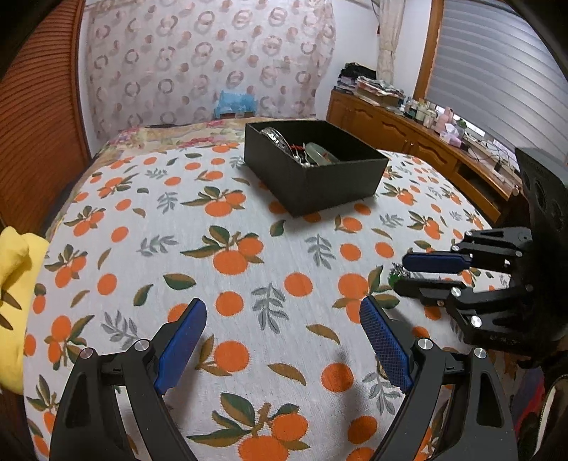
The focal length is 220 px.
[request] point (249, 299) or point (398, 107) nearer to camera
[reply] point (249, 299)
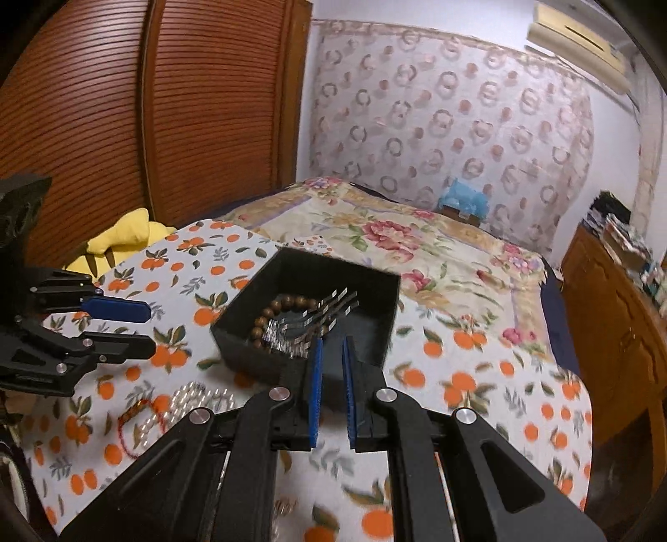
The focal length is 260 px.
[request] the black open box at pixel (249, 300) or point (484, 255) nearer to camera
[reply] the black open box at pixel (249, 300)
